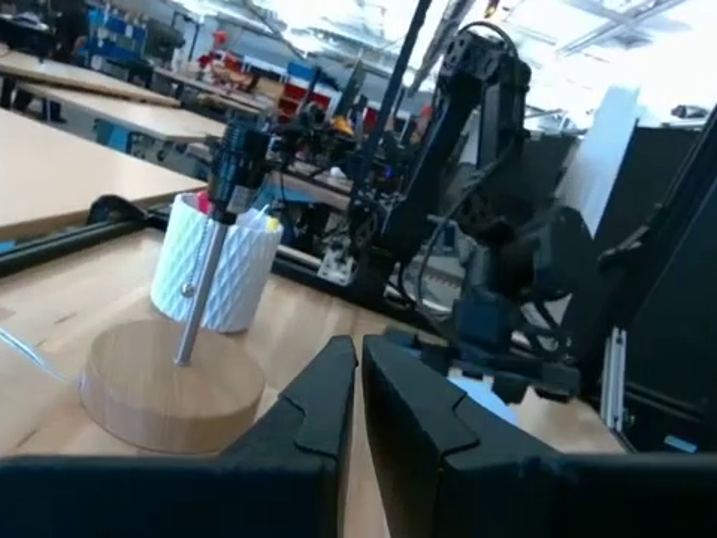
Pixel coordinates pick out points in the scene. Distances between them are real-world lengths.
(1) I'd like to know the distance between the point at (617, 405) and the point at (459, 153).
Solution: 41.3 cm
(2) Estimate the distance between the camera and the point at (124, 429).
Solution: 31.6 cm
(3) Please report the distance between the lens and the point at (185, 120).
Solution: 285.6 cm
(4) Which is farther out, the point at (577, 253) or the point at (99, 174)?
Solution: the point at (99, 174)
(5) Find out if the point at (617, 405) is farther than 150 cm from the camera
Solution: nope
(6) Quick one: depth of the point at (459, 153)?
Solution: 69.3 cm
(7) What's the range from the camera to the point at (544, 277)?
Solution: 42.5 cm
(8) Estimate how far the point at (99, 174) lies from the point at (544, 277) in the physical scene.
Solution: 96.4 cm
